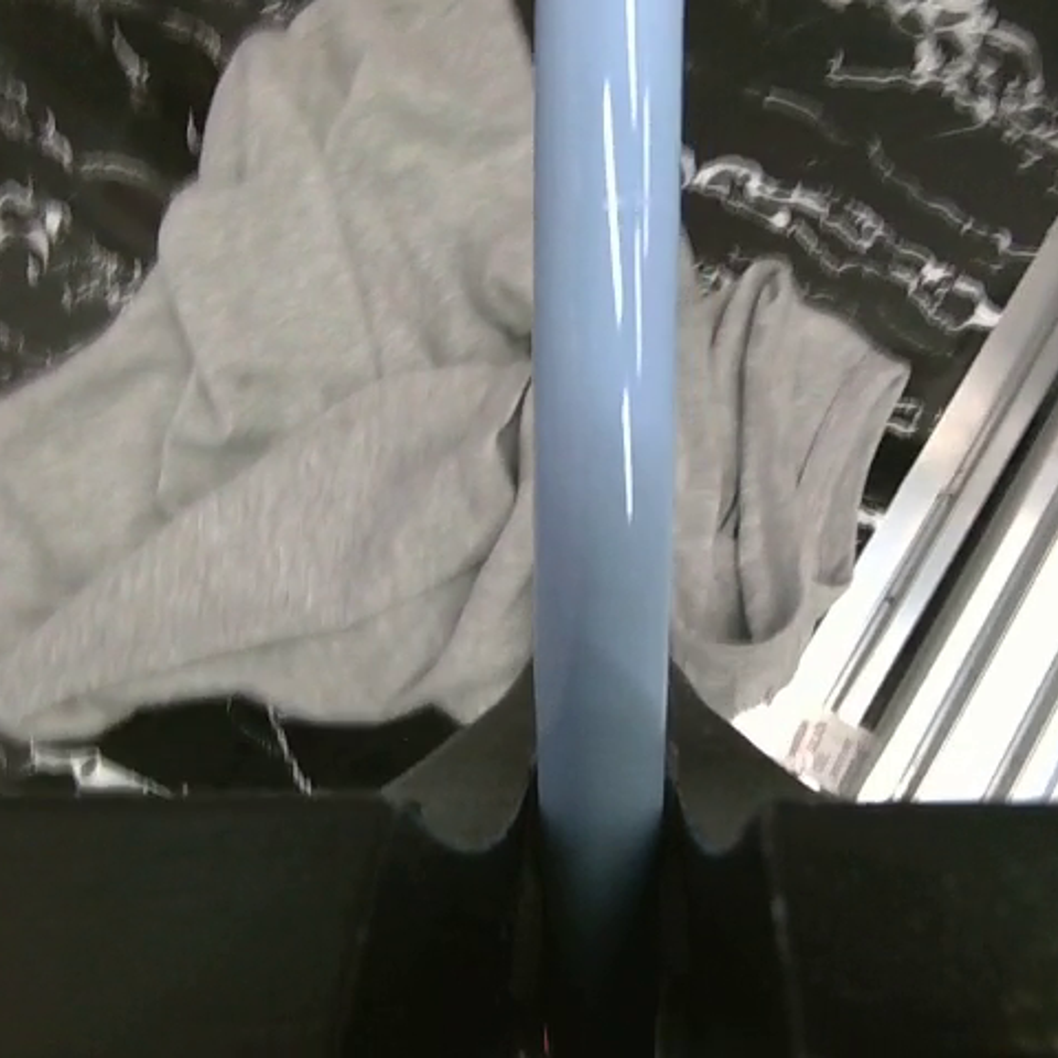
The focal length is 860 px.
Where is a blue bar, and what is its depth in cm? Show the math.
Position in the image: (607, 54)
Opposite edges: (535, 493), (672, 494)
Size in the image = √((672 − 535)² + (494 − 493)²) = 137 px
Real size ≈ 1.2 cm
Depth = focal length × real size ÷ size in the image = 860 × 1.2 ÷ 137 = 7.5 cm
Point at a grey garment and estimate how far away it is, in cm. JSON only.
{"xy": [263, 494], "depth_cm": 30.9}
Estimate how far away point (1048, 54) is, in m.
0.395
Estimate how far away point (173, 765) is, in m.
0.313
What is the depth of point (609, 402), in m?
0.074
